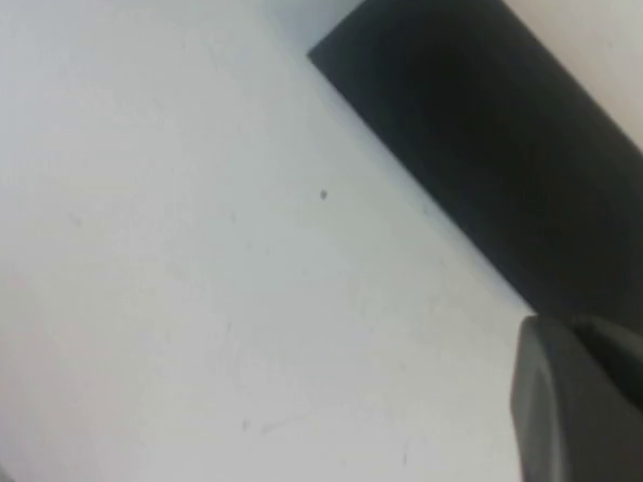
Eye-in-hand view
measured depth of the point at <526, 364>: 11.3 centimetres
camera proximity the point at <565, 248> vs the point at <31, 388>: the point at <565, 248>
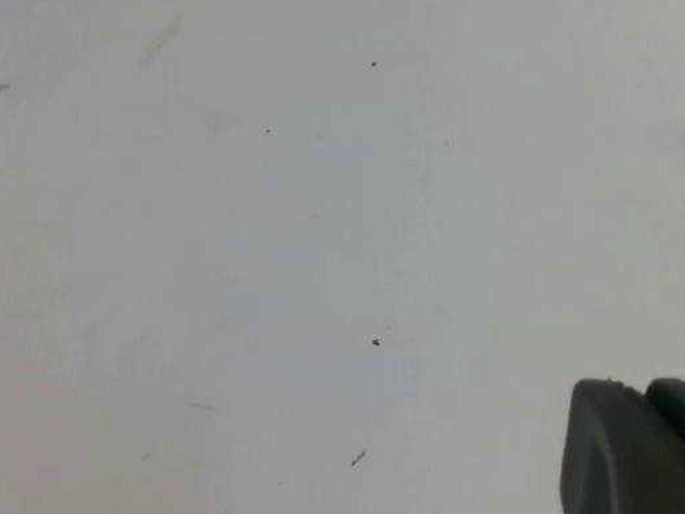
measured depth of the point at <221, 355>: 28.3 centimetres
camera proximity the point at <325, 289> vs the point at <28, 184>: the point at <325, 289>
